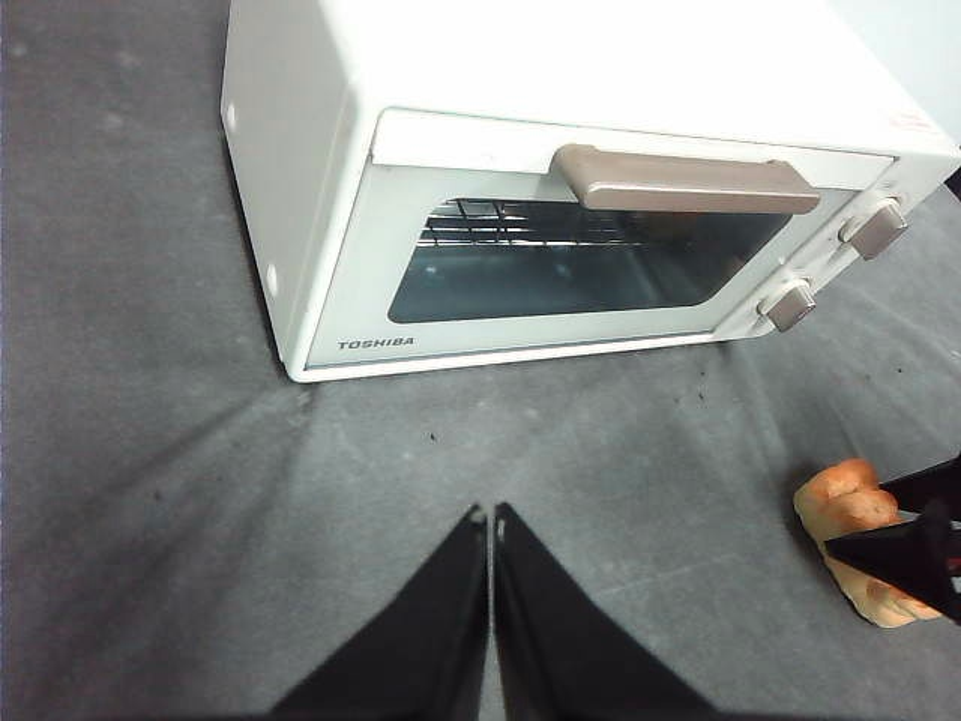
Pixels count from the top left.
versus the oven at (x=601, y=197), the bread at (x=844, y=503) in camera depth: farther
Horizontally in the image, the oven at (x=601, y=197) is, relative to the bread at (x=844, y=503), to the left.
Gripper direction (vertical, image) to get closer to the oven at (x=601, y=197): up.
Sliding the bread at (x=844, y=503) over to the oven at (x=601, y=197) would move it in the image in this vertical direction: up.
